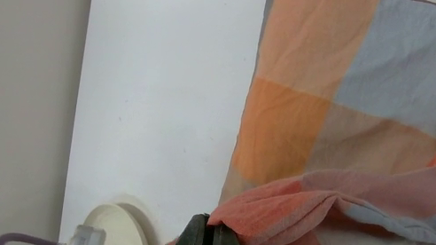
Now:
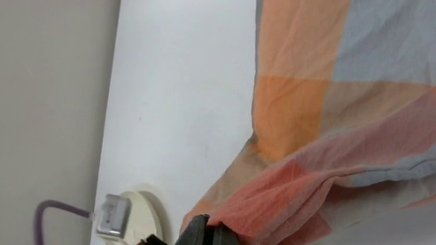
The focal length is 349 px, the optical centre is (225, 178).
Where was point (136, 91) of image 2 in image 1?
[114, 86]
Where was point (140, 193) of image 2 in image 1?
[119, 205]
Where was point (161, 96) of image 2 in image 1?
[146, 93]
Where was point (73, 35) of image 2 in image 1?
[34, 17]
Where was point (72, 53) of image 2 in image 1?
[33, 38]
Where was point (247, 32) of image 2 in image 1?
[259, 22]
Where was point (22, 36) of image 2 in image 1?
out of view
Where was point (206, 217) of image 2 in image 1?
on the gripper
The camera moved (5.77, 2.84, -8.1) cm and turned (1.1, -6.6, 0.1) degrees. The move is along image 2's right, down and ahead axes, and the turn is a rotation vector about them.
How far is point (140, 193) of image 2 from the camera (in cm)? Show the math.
Same point in image 1: (119, 205)
Lens distortion: small
With the camera's turn undone = (119, 205) rotated by (-1.1, 6.6, -0.1) degrees = (162, 211)
Shift in x = 162 − 140 = 22 px
Pixels from centre = 162 − 225 = -63 px
Depth = (focal length × move right − pixels from centre × move ahead) ÷ shift = (349 × 5.77 − (-63) × (-8.1)) ÷ 22 = (2013.73 − 510.3) ÷ 22 = 1503.43 ÷ 22 = 68.3 cm
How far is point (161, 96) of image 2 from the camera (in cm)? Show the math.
Same point in image 1: (146, 93)
Lens distortion: small
With the camera's turn undone = (146, 93) rotated by (-1.1, 6.6, -0.1) degrees = (187, 102)
Shift in x = 187 − 161 = 26 px
Pixels from centre = 187 − 225 = -38 px
Depth = (focal length × move right − pixels from centre × move ahead) ÷ shift = (349 × 5.77 − (-38) × (-8.1)) ÷ 26 = (2013.73 − 307.8) ÷ 26 = 1705.93 ÷ 26 = 65.6 cm
